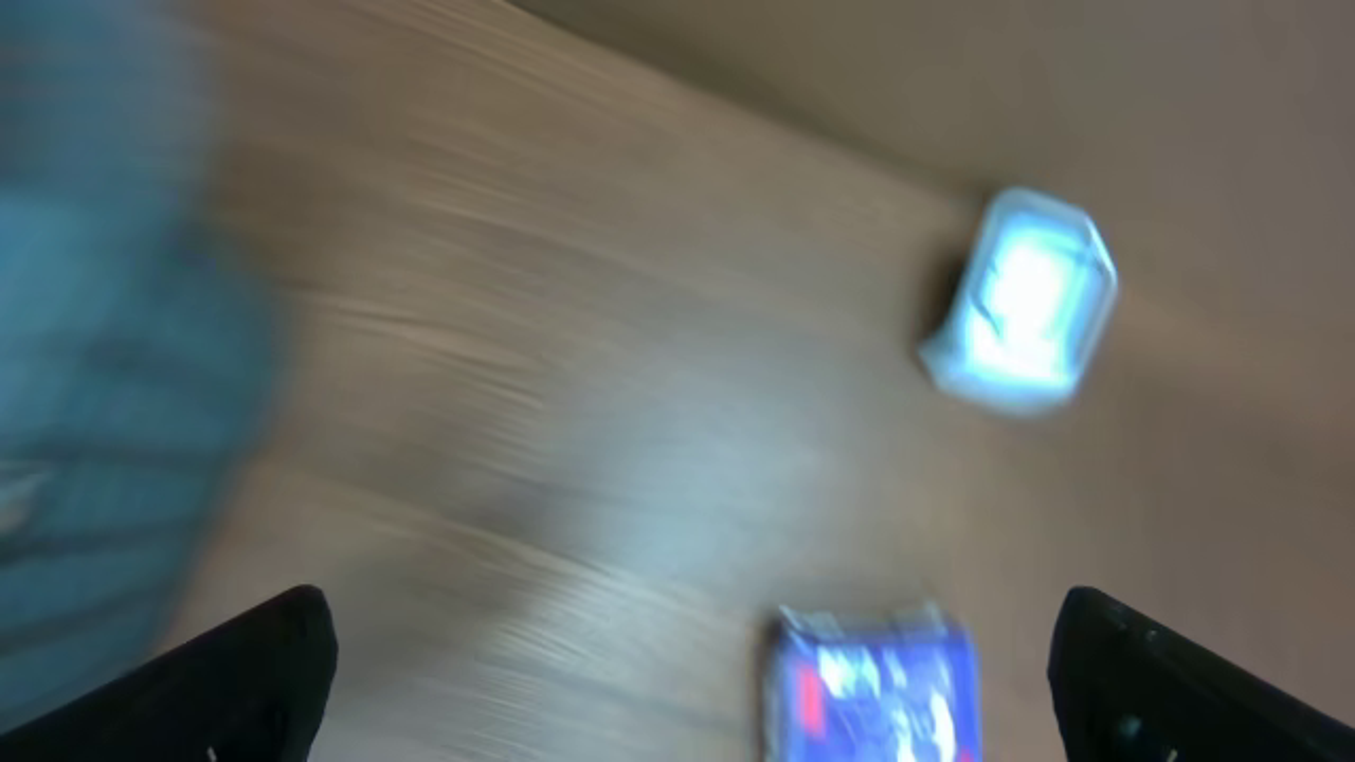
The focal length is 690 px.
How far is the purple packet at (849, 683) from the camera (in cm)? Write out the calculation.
Real span ≈ 13.9 cm
Endpoints: (767, 683), (977, 683)
Span in the image = 977 - 767 = 210 px
Depth = focal length · real span / span in the image = 690 · 13.9 / 210 = 45.7 cm
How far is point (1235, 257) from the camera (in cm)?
56.2
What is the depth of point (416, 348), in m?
0.47
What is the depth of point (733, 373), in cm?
51.8
